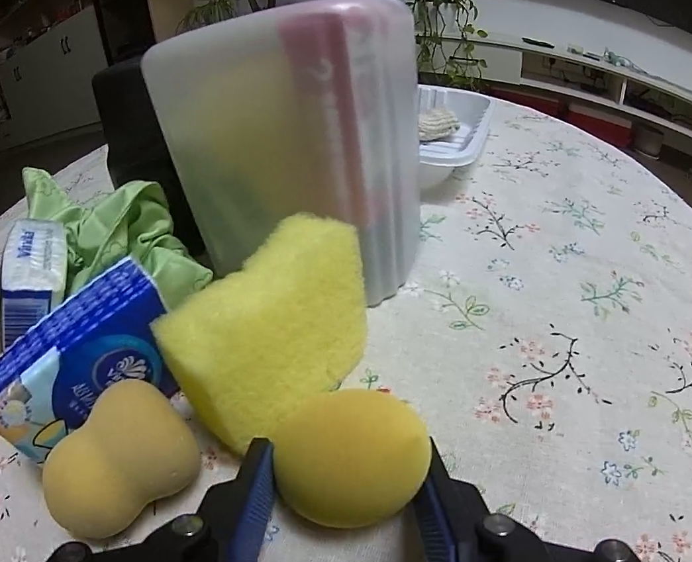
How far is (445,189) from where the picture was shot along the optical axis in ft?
0.846

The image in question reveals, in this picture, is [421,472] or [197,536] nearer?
[197,536]

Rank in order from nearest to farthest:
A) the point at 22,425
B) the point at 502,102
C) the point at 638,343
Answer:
the point at 22,425 → the point at 638,343 → the point at 502,102

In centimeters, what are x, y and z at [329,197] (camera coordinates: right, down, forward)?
(-0.6, -3.0, 14.4)

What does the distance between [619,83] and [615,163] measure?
5.486 feet

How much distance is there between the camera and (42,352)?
97 mm

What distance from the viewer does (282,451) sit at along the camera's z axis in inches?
3.82

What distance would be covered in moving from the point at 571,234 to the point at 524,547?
0.657 feet

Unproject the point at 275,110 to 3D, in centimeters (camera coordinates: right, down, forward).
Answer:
(-2.3, -5.9, 12.9)

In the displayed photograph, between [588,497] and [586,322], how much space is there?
0.084 meters

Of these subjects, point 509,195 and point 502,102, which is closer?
point 509,195

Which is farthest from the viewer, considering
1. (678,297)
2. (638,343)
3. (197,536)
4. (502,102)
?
(502,102)

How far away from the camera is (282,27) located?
11.1 cm

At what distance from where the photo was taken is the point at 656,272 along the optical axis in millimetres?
188

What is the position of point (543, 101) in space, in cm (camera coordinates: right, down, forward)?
(91.9, -88.7, 163.6)

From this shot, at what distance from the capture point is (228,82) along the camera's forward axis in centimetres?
12.6

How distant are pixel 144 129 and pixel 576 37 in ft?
6.974

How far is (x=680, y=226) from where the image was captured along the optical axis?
0.229m

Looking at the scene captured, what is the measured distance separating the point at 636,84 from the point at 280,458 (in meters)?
2.185

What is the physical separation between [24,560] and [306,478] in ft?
0.397

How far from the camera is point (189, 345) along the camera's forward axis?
99mm

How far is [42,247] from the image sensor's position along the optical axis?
0.122 metres
